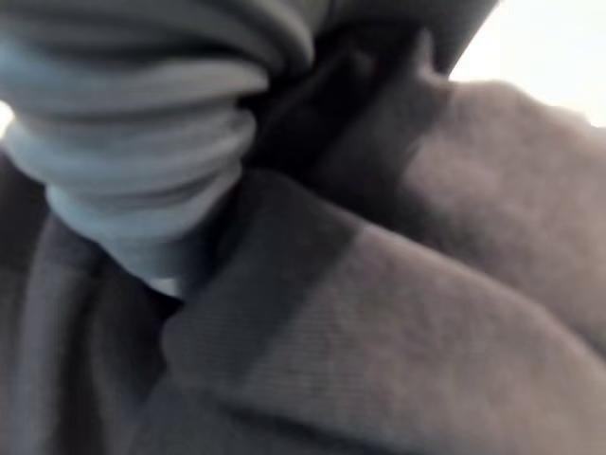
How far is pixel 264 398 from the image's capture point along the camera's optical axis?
5.1cm

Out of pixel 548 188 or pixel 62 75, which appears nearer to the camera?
pixel 62 75

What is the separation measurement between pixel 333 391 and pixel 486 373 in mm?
26

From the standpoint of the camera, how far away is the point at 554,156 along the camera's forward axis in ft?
0.213

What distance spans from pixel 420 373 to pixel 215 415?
3.8cm

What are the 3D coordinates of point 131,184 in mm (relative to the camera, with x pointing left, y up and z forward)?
(27, 10, 52)

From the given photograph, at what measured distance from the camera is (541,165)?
0.212 ft

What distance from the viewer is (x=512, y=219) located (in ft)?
0.198

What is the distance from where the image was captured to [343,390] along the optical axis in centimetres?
5.0

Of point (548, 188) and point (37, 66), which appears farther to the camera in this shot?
point (548, 188)

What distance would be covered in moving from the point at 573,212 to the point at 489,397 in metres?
0.043

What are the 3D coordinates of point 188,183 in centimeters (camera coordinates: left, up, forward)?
(1.9, 1.1, 5.6)

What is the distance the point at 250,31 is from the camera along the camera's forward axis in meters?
0.047

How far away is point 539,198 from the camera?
63 mm

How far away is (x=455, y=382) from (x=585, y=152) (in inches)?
2.31

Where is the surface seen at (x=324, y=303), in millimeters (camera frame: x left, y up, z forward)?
(-7, -12, 56)

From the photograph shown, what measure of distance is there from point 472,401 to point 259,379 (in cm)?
3.5

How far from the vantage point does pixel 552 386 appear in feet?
0.166

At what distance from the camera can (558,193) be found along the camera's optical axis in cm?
6.3

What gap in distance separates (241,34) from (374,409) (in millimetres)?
63
